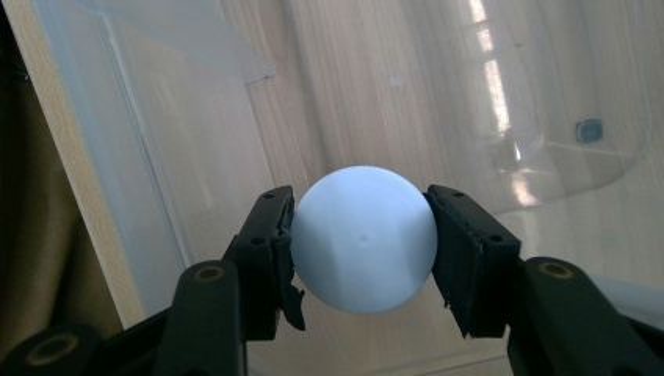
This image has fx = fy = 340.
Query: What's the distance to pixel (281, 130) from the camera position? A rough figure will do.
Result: 16 cm.
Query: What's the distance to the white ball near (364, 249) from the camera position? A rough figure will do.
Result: 9 cm.
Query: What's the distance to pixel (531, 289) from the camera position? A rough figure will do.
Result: 6 cm.
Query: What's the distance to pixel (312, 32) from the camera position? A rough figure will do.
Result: 15 cm.
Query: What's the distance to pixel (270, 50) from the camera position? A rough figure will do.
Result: 16 cm.
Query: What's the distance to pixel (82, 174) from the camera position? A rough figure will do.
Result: 17 cm.
